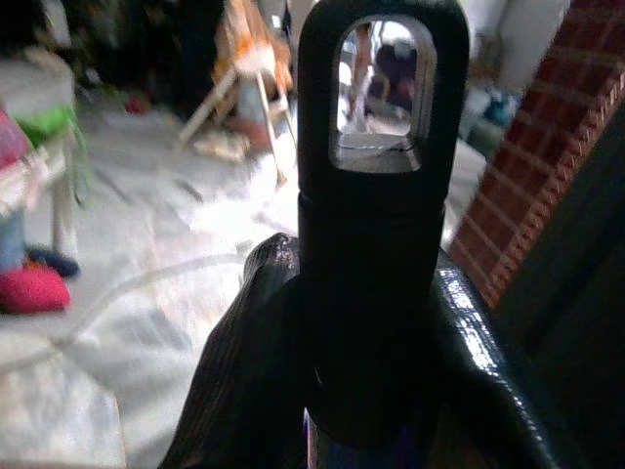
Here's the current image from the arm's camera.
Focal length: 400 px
Of pixel (x=72, y=147) and pixel (x=508, y=204), the one nearer the lens is pixel (x=508, y=204).
Of pixel (x=345, y=298) and pixel (x=68, y=146), the one nearer the lens is pixel (x=345, y=298).
Of pixel (x=20, y=182) and pixel (x=298, y=280), the one nearer the lens is pixel (x=298, y=280).
In this image, the depth of pixel (x=431, y=277) is roughly 6.4 centimeters.
The estimated distance from pixel (x=68, y=146) to pixel (x=431, y=277) is 122.1 centimeters.
As the crow flies, pixel (x=508, y=204) to pixel (x=345, y=298) is 68.1 centimeters.
